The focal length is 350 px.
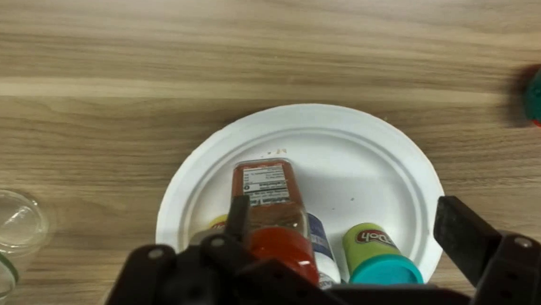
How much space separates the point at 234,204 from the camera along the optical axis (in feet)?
0.469

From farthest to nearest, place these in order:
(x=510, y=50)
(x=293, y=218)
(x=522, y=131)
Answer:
(x=522, y=131) > (x=510, y=50) > (x=293, y=218)

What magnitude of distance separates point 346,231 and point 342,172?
54 millimetres

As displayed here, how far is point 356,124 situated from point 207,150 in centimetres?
10.1

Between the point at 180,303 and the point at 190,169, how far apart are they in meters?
0.132

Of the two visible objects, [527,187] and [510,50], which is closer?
[510,50]

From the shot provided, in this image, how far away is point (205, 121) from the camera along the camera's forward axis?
9.54 inches

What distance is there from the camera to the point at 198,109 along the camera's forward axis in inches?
9.42

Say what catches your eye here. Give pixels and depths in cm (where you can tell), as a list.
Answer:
- square-sided clear spice bottle [279,217]
- white plate [362,172]: 26.1 cm
- squat teal-lidded Play-Doh tub [379,256]: 23.5 cm

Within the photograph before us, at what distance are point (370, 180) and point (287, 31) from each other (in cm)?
12.5

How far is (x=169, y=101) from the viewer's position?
236 millimetres

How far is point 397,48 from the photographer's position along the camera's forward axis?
23.1 centimetres

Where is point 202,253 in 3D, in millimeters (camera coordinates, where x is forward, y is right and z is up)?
(110, -22, -32)

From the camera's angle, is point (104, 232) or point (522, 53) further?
point (104, 232)

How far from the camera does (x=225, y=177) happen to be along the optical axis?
25.3 cm

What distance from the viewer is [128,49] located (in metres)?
0.223

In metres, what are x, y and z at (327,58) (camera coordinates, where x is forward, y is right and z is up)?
(0.231, 0.038, 0.062)

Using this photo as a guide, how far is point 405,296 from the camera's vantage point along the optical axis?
3.56 inches
